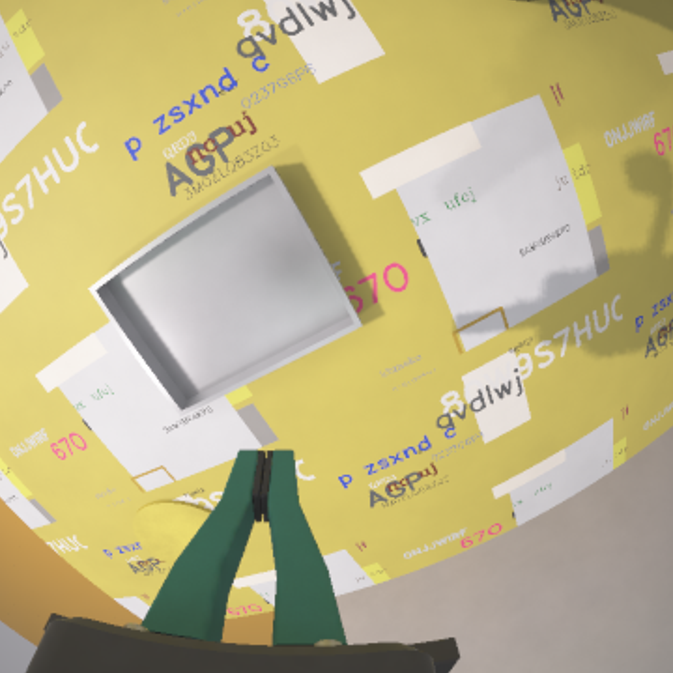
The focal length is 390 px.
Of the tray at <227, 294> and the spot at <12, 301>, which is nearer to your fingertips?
the tray
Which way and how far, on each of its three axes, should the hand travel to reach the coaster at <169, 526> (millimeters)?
left: 105 mm, down: 178 mm and forward: 127 mm
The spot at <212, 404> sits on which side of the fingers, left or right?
left
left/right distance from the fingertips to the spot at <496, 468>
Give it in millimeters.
right: 175 mm
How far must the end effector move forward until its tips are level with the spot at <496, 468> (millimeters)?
about 125 mm
